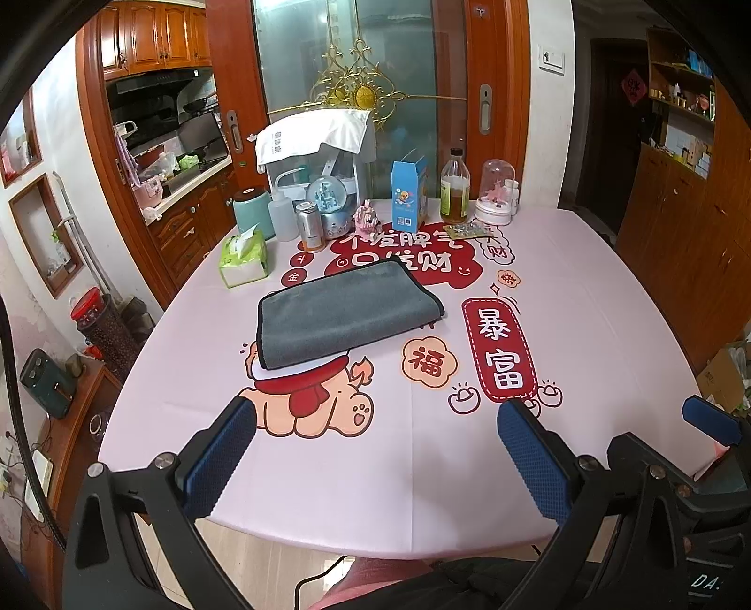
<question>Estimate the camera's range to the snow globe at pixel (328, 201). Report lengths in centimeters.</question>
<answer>63.8 centimeters</answer>
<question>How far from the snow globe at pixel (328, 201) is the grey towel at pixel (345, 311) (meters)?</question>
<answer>0.313 meters</answer>
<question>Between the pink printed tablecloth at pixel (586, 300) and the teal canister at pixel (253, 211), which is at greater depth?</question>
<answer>The teal canister</answer>
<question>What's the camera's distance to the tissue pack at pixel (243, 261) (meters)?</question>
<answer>0.554 meters</answer>
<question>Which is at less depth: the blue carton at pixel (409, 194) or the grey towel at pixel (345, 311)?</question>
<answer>The grey towel</answer>
